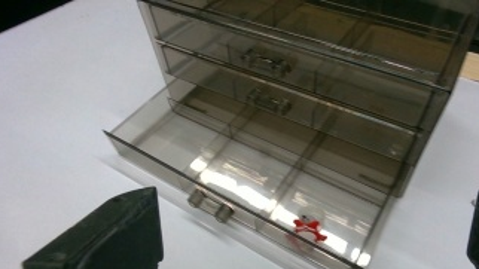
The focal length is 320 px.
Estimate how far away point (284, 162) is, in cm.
27.5
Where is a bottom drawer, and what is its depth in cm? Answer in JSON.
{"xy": [281, 179], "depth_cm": 26.5}
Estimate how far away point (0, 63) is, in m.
0.374
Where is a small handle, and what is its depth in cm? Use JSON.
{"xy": [275, 66], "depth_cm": 22.3}
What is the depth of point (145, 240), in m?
0.077
